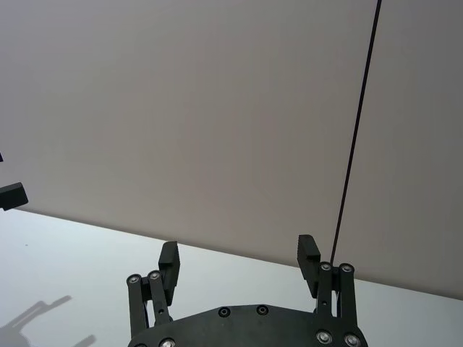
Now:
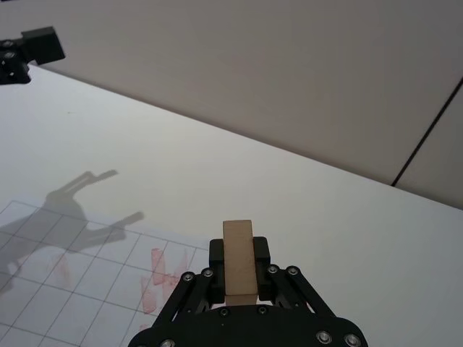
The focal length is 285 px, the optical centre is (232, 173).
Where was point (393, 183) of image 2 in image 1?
hidden
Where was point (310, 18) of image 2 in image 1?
[232, 148]
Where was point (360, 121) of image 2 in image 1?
[288, 219]
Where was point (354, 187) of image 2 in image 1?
[296, 279]
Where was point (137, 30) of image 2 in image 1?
[95, 167]
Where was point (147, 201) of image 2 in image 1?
[101, 322]
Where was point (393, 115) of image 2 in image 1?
[312, 211]
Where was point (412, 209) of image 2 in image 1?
hidden
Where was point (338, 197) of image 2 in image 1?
[282, 290]
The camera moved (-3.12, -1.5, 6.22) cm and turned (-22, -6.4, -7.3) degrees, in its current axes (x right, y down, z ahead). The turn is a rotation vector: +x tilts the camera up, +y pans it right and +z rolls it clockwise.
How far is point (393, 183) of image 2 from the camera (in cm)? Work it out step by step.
Match in image 1: hidden, so can't triangulate
Estimated depth ≈ 42.2 cm
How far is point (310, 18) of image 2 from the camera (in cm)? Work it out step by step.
Match in image 1: (232, 148)
Lens distortion: small
Without the rotation = (232, 148) rotated by (22, 6.4, 7.3) degrees = (277, 30)
Shift in x = 277 − 310 = -33 px
Pixels from centre = 277 − 232 = 45 px
Depth = (focal length × move right − pixels from centre × move ahead) ÷ shift = (285 × (-3.12) − 45 × 6.22) ÷ (-33) = (-889.2 − 279.9) ÷ (-33) = -1169.1 ÷ (-33) = 35.4 cm
